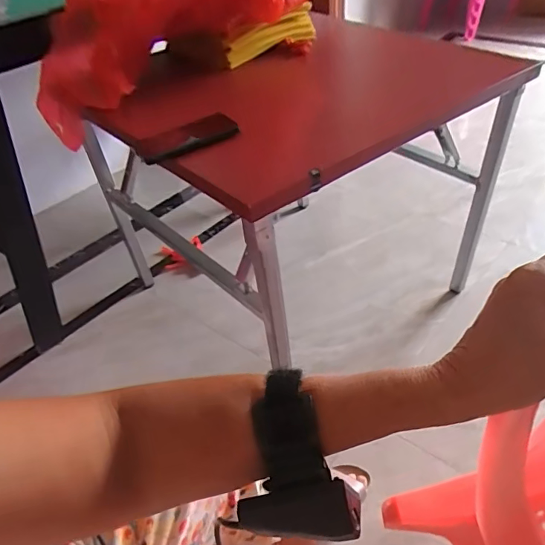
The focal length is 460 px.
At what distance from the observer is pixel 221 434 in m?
0.256

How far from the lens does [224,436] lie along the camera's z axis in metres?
0.256

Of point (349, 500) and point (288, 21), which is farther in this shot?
point (288, 21)

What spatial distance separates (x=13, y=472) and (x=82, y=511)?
0.149 ft

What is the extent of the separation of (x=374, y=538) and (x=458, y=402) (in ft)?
2.117

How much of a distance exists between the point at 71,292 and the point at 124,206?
40.9cm

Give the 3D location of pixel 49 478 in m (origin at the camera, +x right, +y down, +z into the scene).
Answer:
(-0.112, 0.105, 0.218)

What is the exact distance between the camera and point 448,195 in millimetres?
1628

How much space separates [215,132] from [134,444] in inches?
24.83

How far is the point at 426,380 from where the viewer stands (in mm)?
247

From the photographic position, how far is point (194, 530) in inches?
17.25

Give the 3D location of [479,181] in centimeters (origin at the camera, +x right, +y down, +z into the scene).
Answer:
(45.6, -18.2, 104.9)

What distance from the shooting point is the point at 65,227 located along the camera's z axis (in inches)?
71.82

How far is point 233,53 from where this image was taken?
1.012m

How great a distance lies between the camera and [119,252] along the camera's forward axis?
152.5 centimetres

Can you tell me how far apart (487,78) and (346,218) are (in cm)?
82.1

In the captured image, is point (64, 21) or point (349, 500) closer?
point (349, 500)

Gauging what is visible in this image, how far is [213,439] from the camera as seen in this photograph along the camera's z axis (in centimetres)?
25.5

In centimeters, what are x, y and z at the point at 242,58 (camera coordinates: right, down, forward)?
(-5.8, -40.8, 104.0)

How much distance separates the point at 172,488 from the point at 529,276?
0.235 meters
